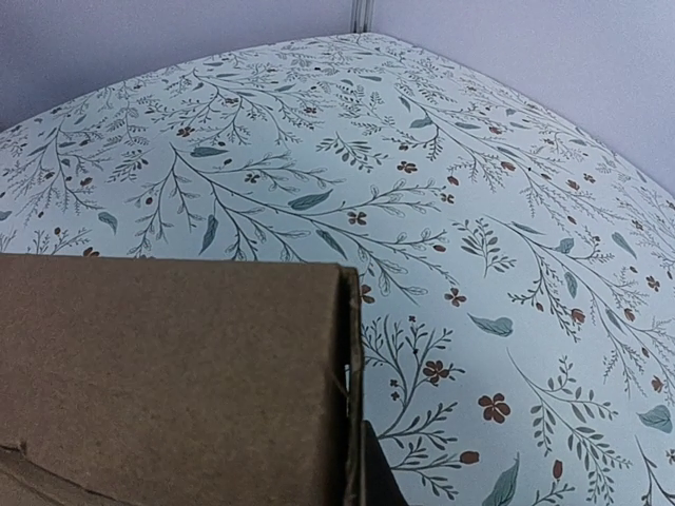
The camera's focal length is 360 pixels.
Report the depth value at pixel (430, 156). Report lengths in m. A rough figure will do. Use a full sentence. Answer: The depth of pixel (430, 156) is 0.30 meters.
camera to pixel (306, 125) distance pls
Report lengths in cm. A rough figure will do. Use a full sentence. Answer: Looking through the camera, pixel (306, 125) is about 32 centimeters away.
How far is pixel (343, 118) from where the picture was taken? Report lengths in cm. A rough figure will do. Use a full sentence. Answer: The distance from the camera to pixel (343, 118) is 34 centimeters.
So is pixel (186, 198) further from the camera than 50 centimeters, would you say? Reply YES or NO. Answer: NO
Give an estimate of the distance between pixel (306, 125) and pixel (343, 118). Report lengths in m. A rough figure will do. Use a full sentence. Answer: The Euclidean distance from pixel (306, 125) to pixel (343, 118) measures 0.04 meters.
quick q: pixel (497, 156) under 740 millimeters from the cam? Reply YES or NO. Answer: YES
